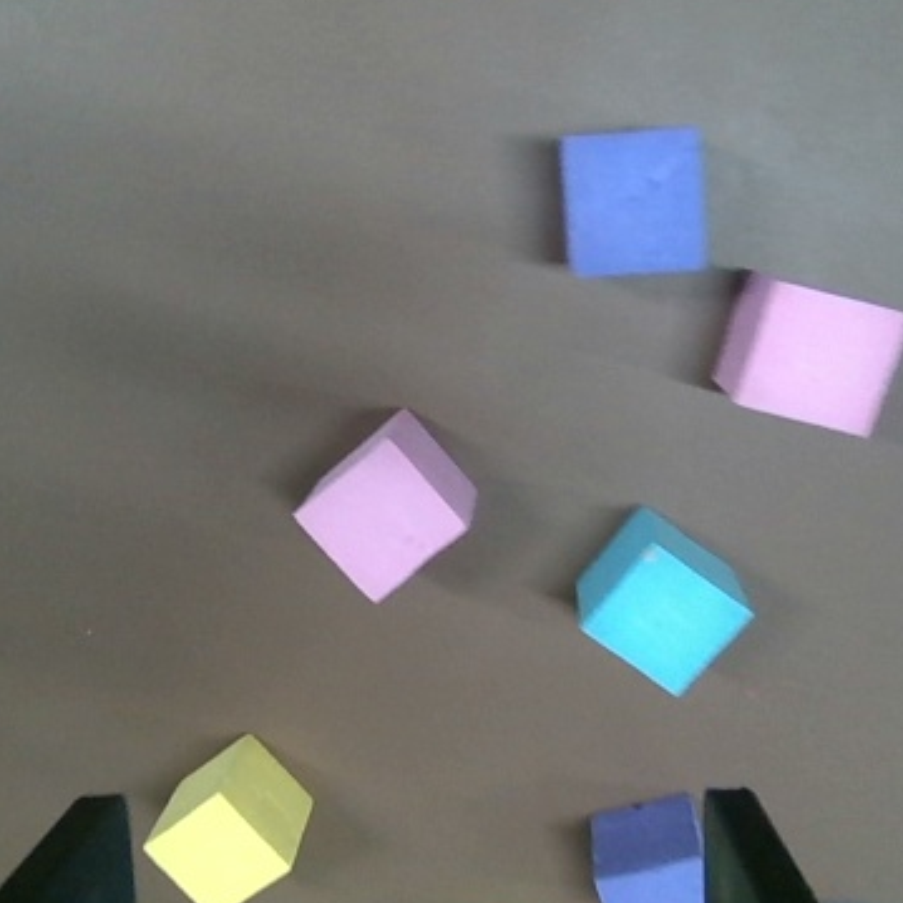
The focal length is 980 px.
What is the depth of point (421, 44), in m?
0.470
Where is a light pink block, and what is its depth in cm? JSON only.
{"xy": [396, 501], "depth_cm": 46.5}
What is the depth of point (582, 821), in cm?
57.7
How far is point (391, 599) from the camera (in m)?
0.548
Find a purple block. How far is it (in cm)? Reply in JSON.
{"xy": [642, 846], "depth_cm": 53.8}
